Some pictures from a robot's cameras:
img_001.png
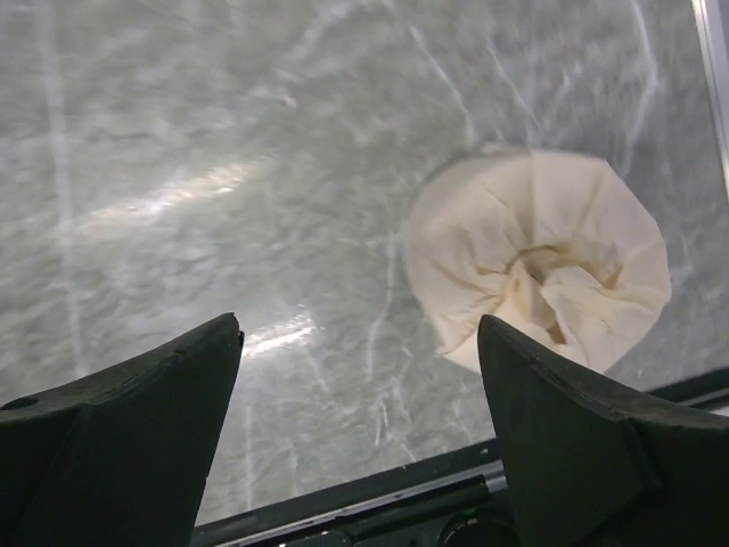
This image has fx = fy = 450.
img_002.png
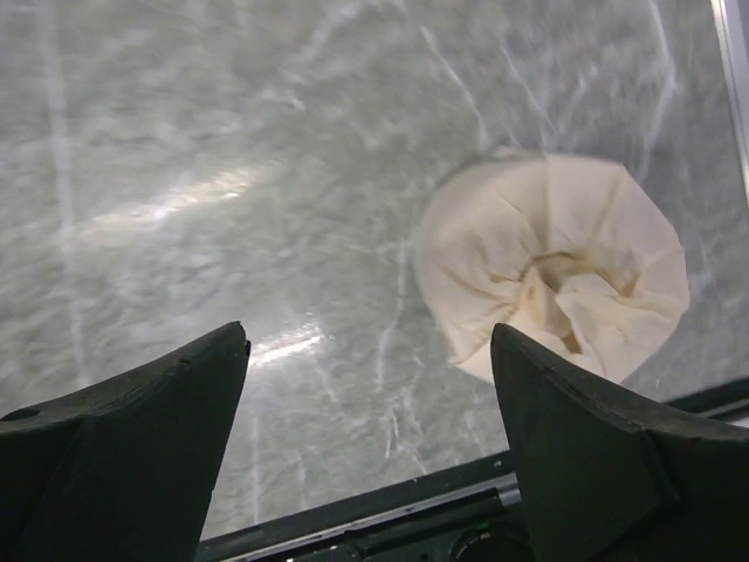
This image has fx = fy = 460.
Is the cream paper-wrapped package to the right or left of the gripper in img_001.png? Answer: right
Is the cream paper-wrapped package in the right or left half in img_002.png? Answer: right
